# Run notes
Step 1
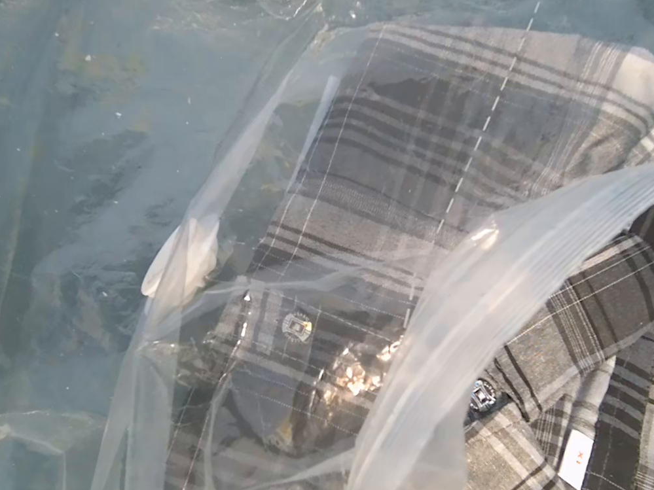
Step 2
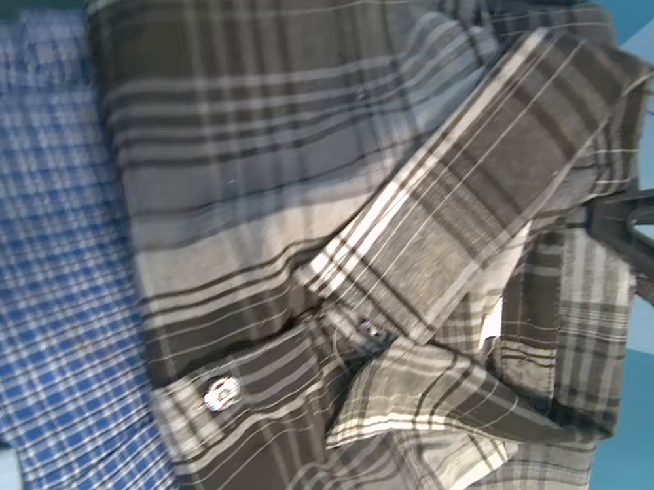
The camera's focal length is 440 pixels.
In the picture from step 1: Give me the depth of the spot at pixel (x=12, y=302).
approximately 0.21m

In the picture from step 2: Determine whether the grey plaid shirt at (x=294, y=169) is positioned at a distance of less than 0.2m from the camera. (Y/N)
Y

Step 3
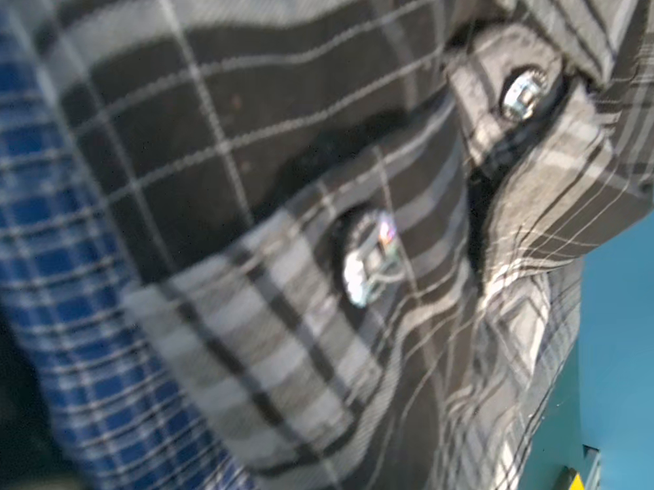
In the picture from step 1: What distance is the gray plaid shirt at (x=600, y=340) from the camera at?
approximately 0.19m

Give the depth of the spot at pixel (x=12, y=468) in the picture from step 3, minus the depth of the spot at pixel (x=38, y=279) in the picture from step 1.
-0.13m

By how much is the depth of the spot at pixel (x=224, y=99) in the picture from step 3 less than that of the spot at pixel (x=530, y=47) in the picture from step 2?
0.09m

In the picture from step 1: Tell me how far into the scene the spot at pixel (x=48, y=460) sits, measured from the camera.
approximately 0.20m

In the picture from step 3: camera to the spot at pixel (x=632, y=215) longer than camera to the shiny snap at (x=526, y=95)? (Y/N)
Y

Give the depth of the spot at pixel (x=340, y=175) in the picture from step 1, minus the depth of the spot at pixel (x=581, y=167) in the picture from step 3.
0.09m

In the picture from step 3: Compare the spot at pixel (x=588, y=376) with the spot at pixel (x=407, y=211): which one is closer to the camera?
the spot at pixel (x=407, y=211)

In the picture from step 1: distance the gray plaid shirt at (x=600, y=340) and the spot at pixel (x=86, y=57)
approximately 0.28m

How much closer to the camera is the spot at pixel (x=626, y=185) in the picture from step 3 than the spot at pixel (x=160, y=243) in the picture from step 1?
0.09m

